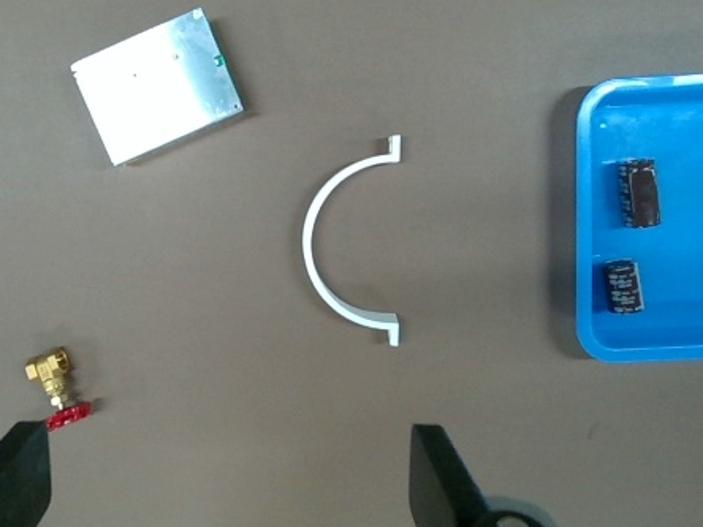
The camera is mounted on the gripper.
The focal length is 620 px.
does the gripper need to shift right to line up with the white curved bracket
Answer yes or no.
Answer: yes
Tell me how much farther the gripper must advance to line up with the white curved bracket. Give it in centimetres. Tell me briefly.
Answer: About 41.9 cm.
